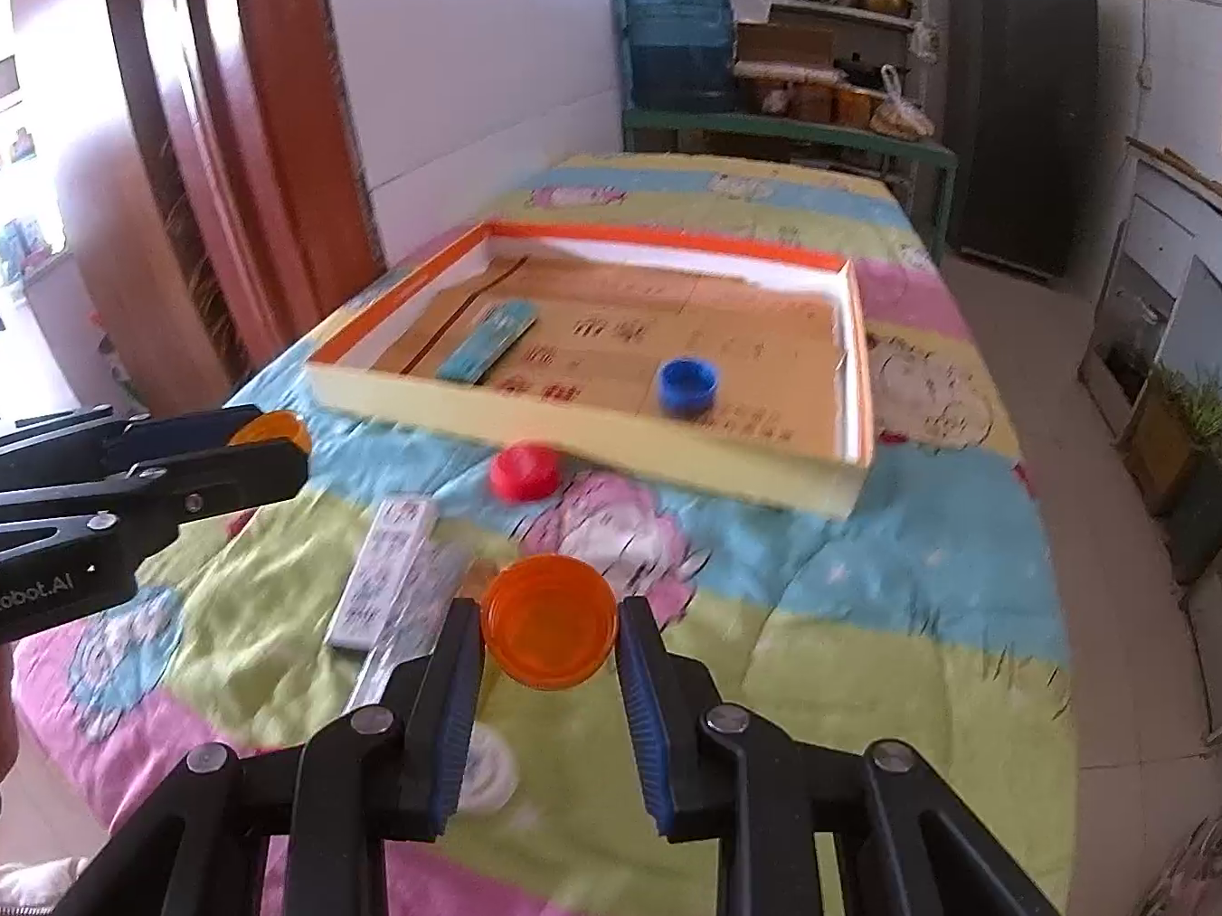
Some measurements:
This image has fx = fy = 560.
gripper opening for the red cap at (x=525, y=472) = 0.03 meters
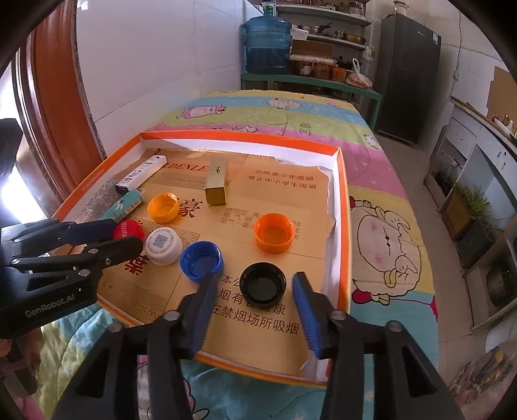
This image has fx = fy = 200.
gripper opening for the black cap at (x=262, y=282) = 0.03 meters
